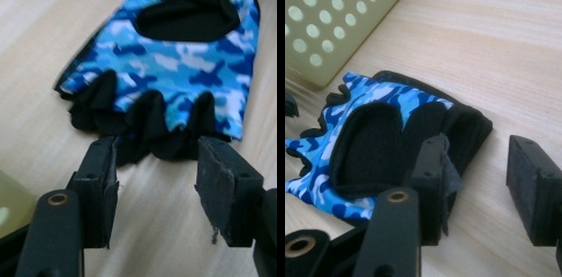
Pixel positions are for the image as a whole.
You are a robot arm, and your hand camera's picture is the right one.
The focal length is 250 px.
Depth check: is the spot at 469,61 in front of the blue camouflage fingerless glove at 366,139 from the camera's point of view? No
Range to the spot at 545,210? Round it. 3 in
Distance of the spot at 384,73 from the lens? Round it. 7 in
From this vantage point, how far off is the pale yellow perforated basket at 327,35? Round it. 8 in
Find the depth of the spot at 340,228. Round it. 6 in
